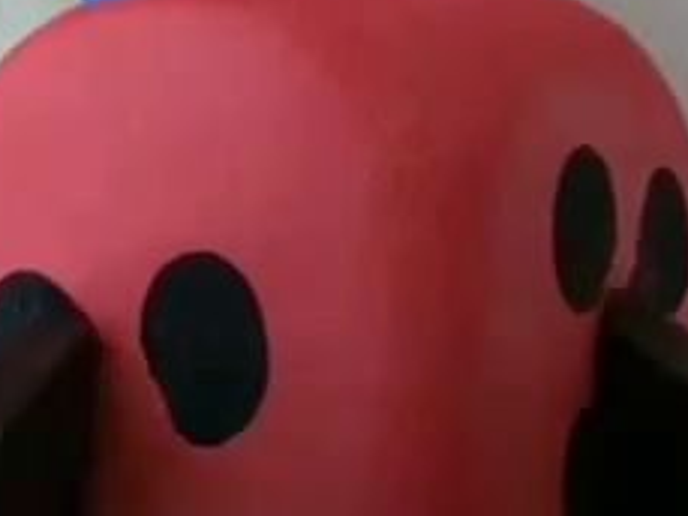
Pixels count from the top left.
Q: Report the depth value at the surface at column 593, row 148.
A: 0.093 metres or so.
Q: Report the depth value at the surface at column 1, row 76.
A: 0.093 metres or so.
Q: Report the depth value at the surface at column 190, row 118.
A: 0.082 metres or so.
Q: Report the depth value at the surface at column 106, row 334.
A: 0.087 metres or so.
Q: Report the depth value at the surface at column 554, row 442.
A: 0.085 metres or so.
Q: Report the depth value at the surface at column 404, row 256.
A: 0.076 metres or so.
